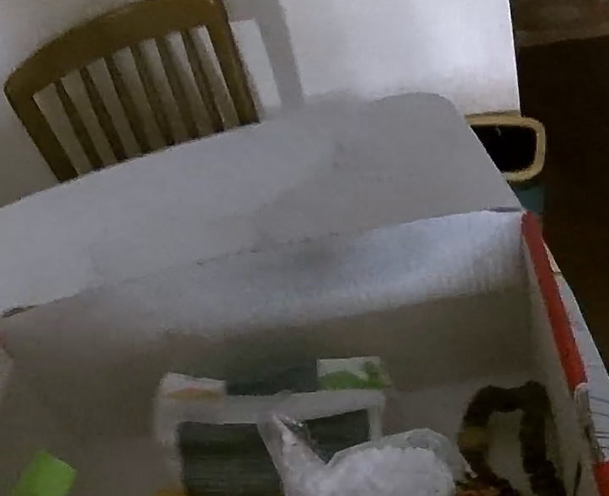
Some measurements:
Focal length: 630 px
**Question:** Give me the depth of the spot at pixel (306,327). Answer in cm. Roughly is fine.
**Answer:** 30 cm

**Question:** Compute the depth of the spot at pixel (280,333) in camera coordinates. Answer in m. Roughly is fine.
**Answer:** 0.30 m

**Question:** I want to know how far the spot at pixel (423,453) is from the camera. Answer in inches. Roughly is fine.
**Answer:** 5 in

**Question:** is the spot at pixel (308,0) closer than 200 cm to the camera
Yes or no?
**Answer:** Yes

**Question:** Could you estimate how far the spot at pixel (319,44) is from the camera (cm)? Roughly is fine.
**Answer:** 126 cm

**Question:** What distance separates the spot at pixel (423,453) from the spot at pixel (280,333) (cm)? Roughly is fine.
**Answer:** 17 cm

